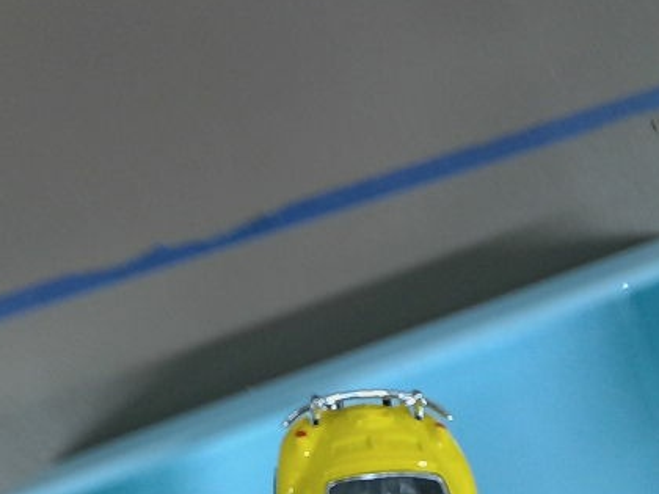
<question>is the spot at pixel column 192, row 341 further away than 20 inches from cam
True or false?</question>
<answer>False.</answer>
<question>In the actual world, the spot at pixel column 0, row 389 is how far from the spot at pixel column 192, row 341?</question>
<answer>3.3 inches.</answer>
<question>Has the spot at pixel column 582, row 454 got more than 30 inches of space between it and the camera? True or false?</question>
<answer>False.</answer>
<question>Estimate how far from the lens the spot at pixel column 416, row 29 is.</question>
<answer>12.8 inches.</answer>
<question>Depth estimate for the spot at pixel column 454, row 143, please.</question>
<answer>12.8 inches.</answer>
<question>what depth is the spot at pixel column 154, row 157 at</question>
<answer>12.3 inches.</answer>
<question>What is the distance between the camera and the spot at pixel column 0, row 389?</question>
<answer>12.1 inches.</answer>
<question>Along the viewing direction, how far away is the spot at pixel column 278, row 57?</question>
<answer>12.6 inches.</answer>
